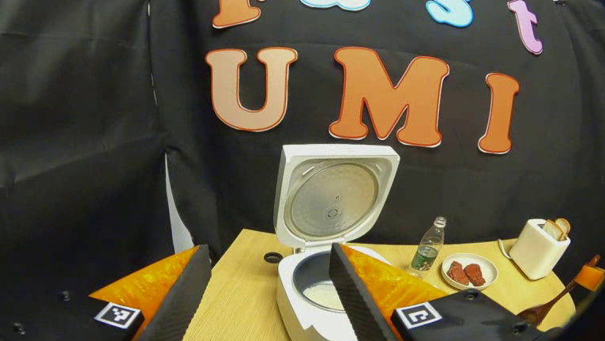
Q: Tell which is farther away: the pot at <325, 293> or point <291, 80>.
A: Point <291, 80>.
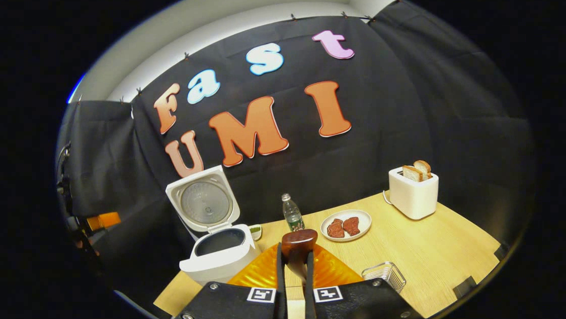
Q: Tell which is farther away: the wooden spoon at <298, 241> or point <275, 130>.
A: Point <275, 130>.
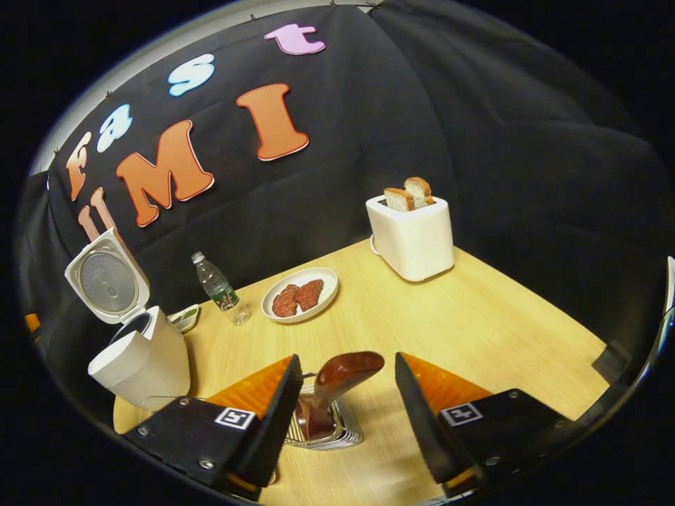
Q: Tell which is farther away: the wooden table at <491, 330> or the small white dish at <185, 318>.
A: The small white dish.
